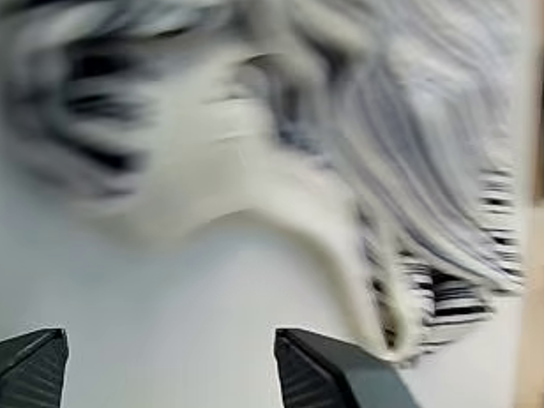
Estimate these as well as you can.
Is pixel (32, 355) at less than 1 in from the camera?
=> No.
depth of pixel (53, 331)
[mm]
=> 85 mm.
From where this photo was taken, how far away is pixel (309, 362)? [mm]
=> 79 mm.
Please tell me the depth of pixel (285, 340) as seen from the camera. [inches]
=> 3.7 in.
